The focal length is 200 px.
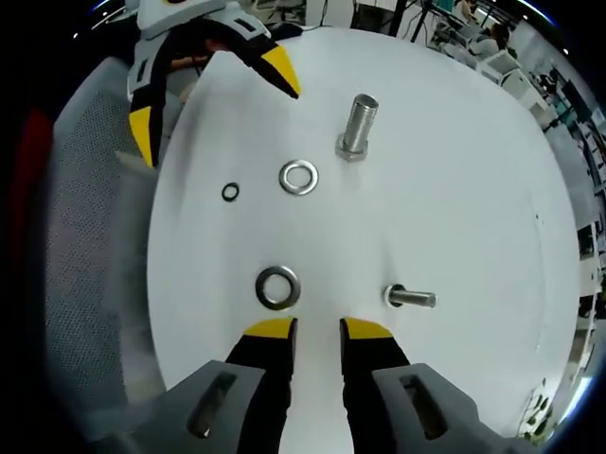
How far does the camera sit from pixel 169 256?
0.16 metres

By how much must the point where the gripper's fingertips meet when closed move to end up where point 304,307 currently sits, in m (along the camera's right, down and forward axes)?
(-0.008, -0.002, 0.025)

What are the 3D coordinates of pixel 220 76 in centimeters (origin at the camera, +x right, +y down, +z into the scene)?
(-13.8, -24.0, 21.7)

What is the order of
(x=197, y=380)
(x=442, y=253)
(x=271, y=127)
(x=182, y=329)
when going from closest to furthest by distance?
(x=197, y=380) → (x=182, y=329) → (x=442, y=253) → (x=271, y=127)

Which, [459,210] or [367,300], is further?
[459,210]

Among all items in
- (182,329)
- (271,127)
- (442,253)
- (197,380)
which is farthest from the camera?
(271,127)

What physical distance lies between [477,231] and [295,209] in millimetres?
204

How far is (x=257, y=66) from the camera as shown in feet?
0.39

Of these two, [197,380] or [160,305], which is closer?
[197,380]

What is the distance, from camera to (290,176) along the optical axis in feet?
0.57

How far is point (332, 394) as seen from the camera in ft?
0.43

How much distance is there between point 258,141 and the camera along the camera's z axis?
0.605 ft

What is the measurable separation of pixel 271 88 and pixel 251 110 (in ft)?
0.15

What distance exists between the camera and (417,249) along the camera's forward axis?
16.4 cm

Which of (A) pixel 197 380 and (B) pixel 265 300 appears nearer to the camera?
(A) pixel 197 380

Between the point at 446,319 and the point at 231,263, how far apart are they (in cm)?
20.6

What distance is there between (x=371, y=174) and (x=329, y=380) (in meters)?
0.19

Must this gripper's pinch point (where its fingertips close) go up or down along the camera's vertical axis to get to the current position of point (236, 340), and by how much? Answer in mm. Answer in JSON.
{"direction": "down", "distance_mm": 29}

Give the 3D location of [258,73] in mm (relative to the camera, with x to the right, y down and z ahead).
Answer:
(-43, -135, 128)

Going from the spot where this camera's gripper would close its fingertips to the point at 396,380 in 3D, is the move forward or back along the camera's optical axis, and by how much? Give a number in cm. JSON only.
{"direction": "back", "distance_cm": 8.0}

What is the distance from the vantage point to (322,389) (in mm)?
134

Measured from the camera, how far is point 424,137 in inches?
7.70

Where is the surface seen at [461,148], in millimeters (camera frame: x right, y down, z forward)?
(205, -114, 198)

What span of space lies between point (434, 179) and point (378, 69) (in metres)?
0.21

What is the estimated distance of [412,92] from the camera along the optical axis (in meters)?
0.22

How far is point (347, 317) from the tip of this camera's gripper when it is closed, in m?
0.04

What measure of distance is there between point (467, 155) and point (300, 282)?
265mm
